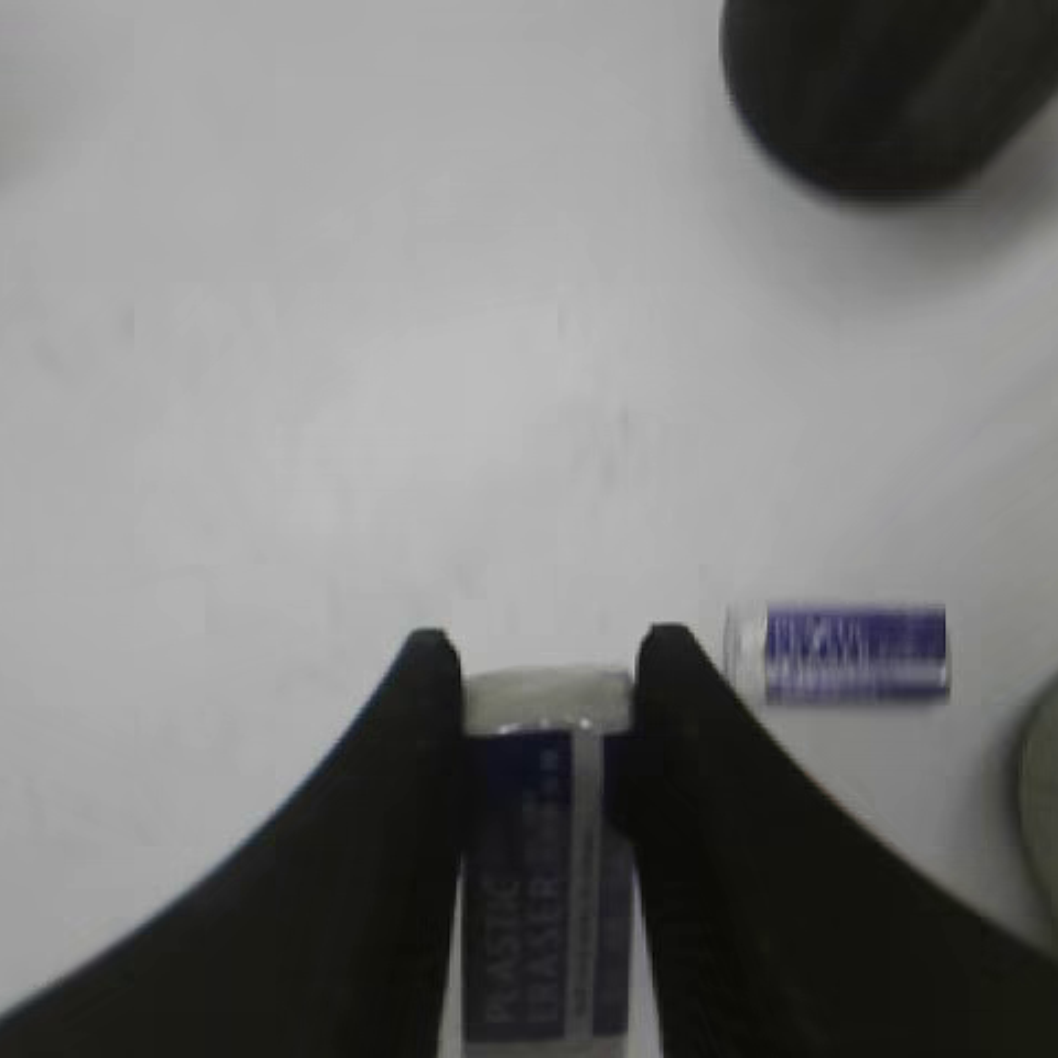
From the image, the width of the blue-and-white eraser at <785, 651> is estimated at 0.02 metres.
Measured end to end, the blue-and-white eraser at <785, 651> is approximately 0.05 metres.
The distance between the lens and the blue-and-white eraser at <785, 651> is 0.24 metres.
